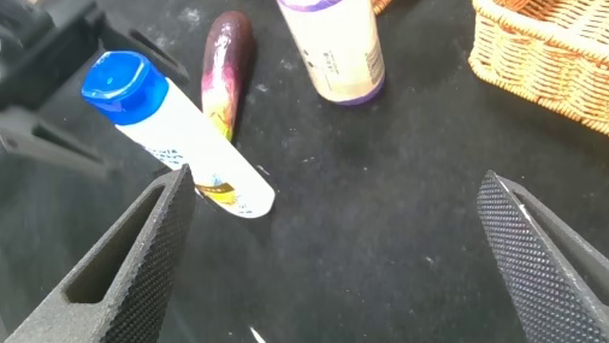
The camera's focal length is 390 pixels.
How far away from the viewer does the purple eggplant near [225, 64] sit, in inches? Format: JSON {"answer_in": 14.8}
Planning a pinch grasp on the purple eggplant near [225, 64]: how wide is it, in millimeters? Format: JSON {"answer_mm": 45}
